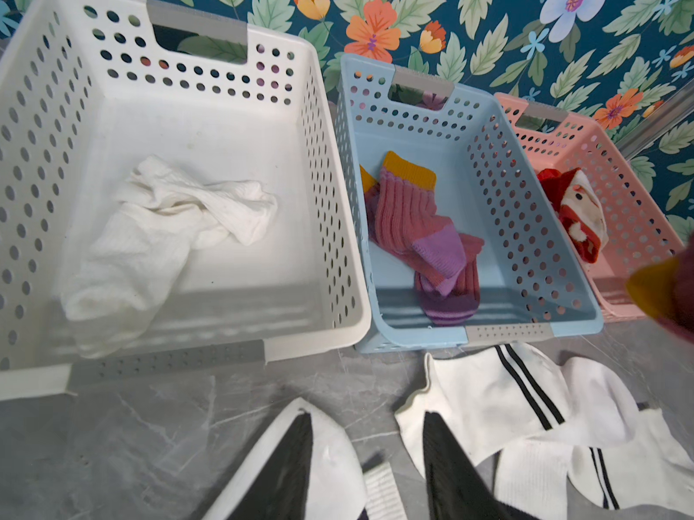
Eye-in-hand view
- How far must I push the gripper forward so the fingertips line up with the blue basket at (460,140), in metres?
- Still 0.384 m.
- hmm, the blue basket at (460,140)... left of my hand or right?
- For the blue basket at (460,140), it's right.
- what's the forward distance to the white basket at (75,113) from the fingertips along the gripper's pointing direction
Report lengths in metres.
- 0.204 m forward.
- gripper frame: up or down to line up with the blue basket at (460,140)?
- Move the gripper up.
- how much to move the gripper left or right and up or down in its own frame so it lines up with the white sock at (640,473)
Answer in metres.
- You'd move 0.268 m to the right and 0.220 m down.
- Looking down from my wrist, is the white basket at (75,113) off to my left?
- Yes.
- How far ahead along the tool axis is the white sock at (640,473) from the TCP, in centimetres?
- 10.8 cm in the pointing direction.
